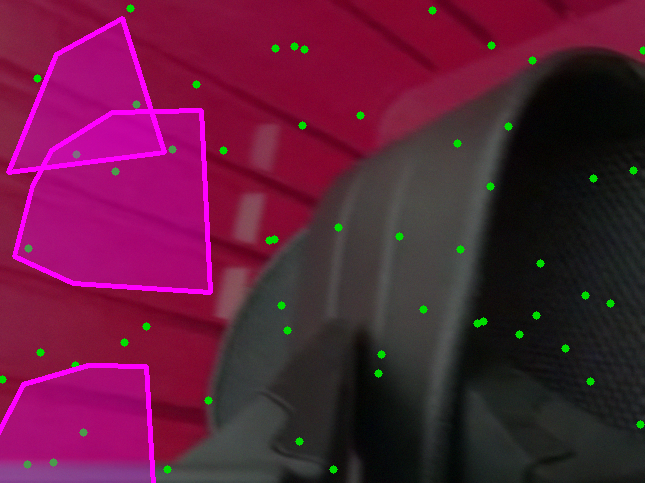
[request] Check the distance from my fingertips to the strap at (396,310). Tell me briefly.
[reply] The separation between the fingertips and the strap at (396,310) measures 1.9 cm.
